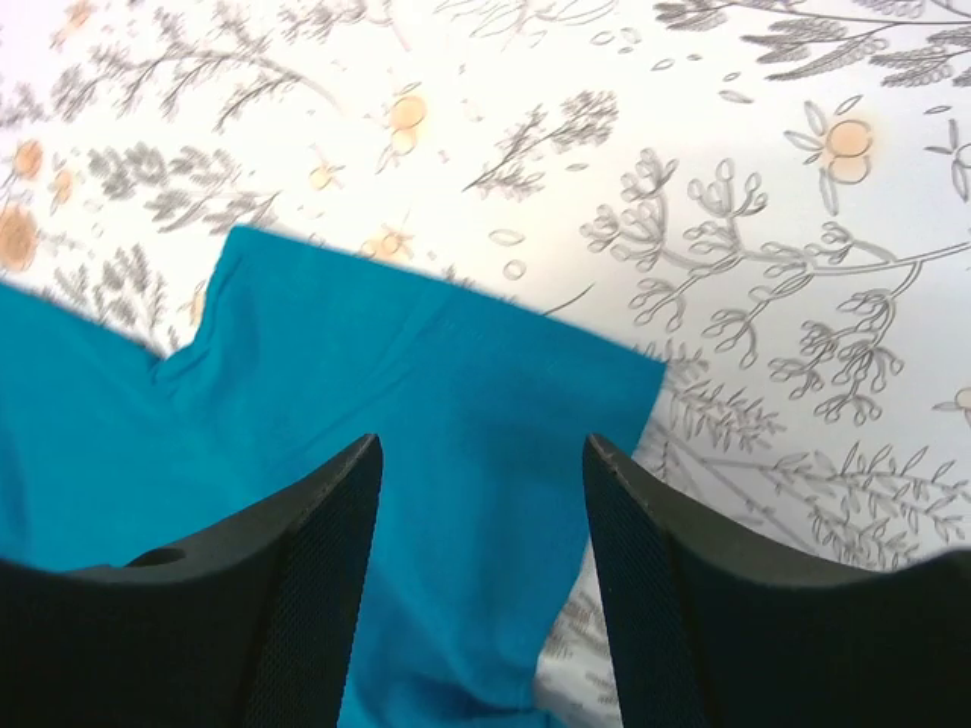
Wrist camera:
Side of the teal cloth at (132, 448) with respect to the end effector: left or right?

left

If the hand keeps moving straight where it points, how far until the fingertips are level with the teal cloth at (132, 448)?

about 5.8 cm

